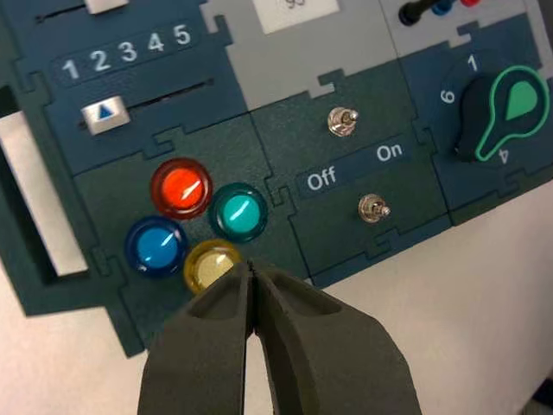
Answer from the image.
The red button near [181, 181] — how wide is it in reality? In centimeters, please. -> 3.1
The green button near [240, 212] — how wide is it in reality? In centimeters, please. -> 2.1
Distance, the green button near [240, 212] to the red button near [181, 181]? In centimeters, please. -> 3.4
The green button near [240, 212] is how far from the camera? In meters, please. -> 0.197
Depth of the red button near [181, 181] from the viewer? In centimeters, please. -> 19.1
